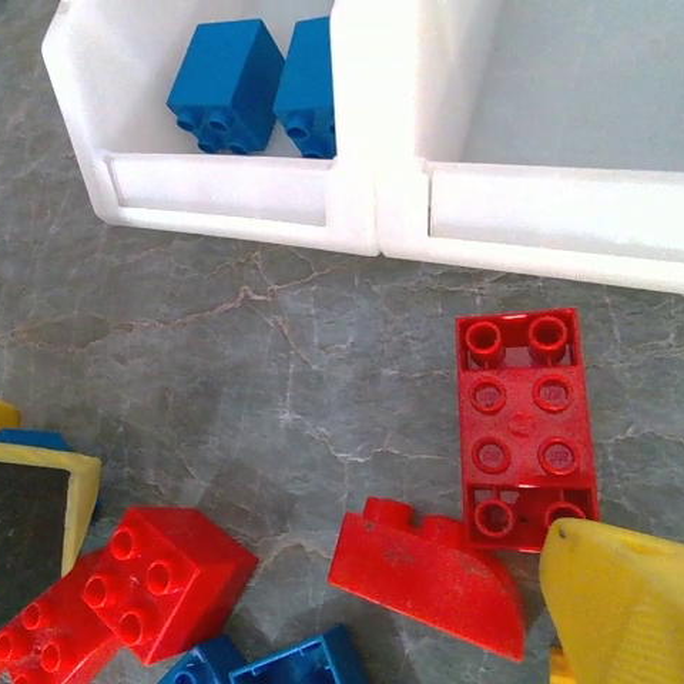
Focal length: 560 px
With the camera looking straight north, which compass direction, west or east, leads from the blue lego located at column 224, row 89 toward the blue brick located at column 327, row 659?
east
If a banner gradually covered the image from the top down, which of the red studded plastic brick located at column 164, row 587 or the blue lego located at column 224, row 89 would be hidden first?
the blue lego
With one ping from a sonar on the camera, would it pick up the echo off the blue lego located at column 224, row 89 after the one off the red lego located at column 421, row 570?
yes
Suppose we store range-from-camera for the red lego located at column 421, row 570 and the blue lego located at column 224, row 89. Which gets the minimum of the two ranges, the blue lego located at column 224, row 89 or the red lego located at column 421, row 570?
the red lego
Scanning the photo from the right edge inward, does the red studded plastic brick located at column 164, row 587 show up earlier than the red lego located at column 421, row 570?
no
